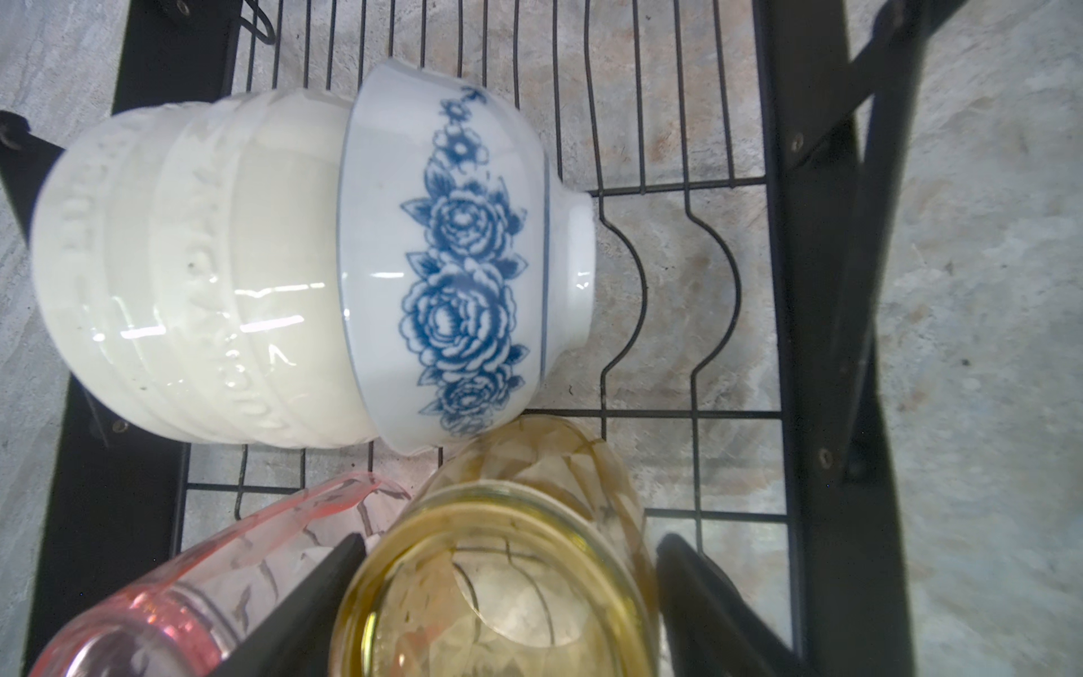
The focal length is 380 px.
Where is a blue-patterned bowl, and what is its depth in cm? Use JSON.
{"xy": [464, 229], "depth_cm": 8.2}
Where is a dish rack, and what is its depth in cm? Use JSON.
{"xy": [569, 57], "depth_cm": 20.1}
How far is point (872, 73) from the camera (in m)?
0.089
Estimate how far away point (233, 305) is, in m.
0.088
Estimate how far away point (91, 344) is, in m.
0.097
